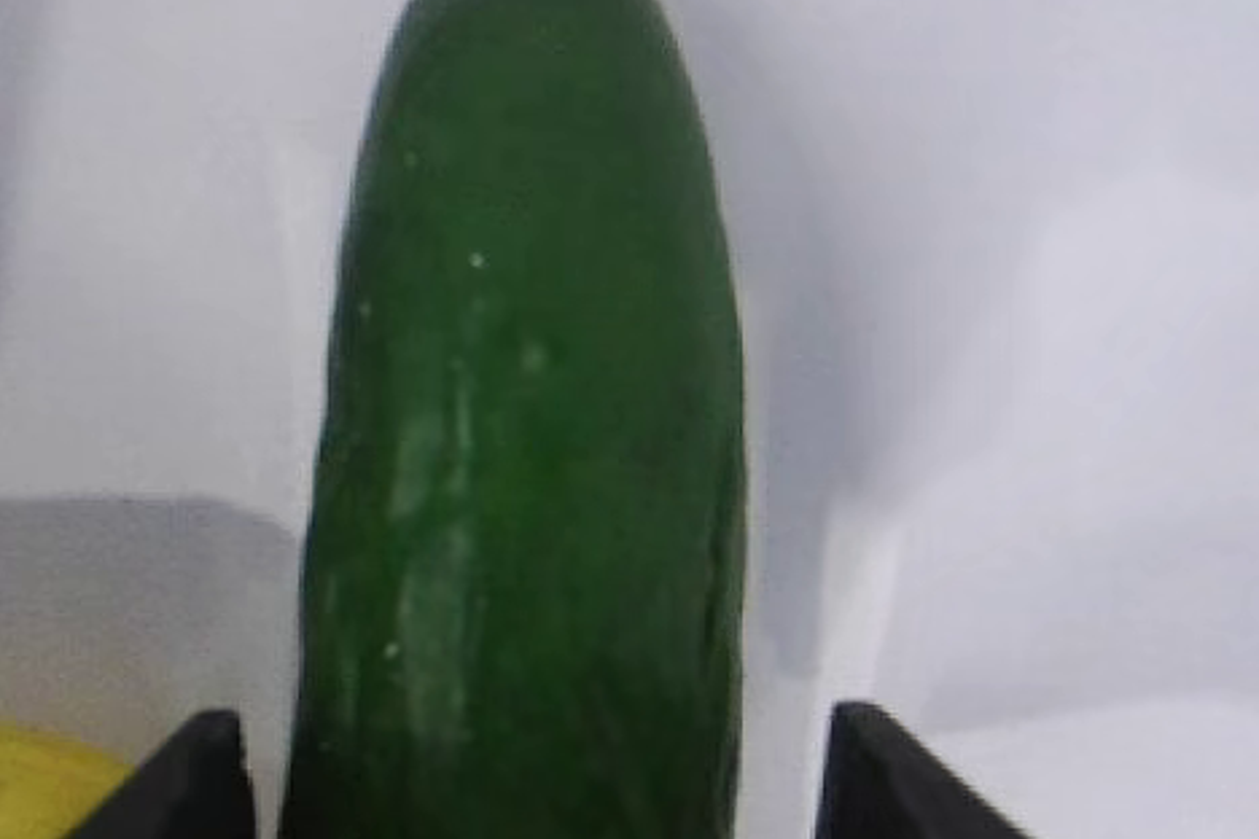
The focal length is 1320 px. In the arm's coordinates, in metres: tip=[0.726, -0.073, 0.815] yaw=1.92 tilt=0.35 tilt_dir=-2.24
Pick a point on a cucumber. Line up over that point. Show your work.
Cucumber: pixel (512, 598)
Going straight down, the gripper lands at: (525, 798)
Gap right in the image ≈ 0.002 m
Gap up in the image ≈ 0.021 m
Image right, in the arm's axes = (cos(yaw), sin(yaw)) = (cos(1.92), sin(1.92)) = (-0.342, 0.940)
Image up, in the arm's axes = (-sin(yaw), cos(yaw)) = (-0.940, -0.342)
Move = gap right · image right + gap up · image up = 0.002 · (-0.342, 0.940) + 0.021 · (-0.940, -0.342) = (-0.020, -0.005) m
New position = tip + move = (0.726, -0.073) + (-0.020, -0.005) = (0.706, -0.078) m
Length of the move = √((-0.020)² + (-0.005)²) = 0.021 m
Lined up before the move (within 0.02 m)? 0.021 ≥ 0.02, so no
